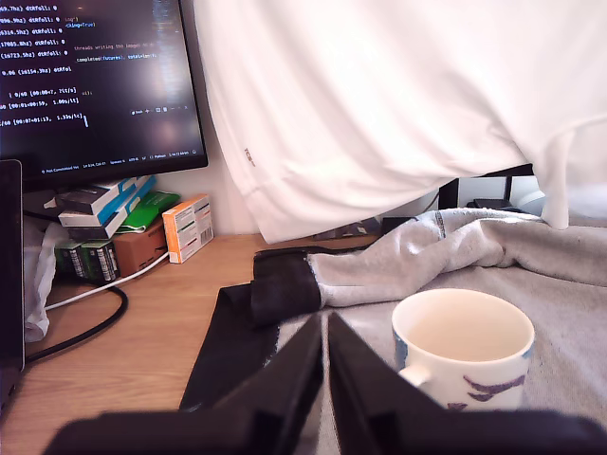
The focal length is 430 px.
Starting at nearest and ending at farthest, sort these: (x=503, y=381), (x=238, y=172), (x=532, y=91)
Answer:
1. (x=503, y=381)
2. (x=532, y=91)
3. (x=238, y=172)

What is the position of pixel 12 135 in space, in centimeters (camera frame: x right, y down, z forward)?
(-31.9, -9.9, 46.8)

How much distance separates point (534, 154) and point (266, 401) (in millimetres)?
445

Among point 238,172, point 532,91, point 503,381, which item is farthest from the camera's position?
point 238,172

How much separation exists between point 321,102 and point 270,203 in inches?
5.37

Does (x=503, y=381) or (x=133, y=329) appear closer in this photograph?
(x=503, y=381)

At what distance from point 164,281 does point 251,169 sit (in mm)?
172

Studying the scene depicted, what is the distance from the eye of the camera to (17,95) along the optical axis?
0.46 metres

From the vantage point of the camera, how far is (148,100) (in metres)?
0.51

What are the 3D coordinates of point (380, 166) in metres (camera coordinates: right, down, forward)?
(0.081, -0.065, 0.467)

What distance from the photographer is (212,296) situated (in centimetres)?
47.9

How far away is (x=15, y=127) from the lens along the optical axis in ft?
1.53

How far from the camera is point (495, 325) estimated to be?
11.19 inches

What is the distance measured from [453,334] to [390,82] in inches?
10.03

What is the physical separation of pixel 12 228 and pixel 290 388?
362 millimetres

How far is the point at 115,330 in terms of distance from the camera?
43.0cm

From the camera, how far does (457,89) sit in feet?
1.38

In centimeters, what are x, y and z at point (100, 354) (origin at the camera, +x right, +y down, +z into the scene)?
(-18.9, 11.8, 39.5)

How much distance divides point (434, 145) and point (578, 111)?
0.13 meters

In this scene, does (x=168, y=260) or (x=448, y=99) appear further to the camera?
(x=168, y=260)

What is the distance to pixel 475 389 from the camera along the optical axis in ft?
0.77

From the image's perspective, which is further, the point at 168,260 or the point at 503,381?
the point at 168,260

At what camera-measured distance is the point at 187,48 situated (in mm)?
509
